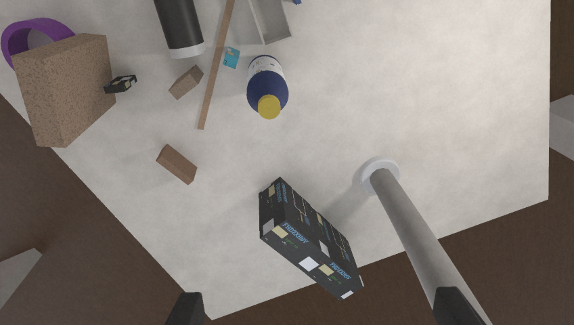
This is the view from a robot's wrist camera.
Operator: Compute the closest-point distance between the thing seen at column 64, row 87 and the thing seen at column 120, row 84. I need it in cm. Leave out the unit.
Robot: 0.8
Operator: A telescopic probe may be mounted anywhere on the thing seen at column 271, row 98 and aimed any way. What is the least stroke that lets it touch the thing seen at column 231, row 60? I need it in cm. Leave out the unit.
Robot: 2.2
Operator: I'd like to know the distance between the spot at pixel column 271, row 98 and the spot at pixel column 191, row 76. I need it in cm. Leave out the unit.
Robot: 17.4
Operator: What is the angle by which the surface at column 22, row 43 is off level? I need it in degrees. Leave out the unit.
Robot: 90
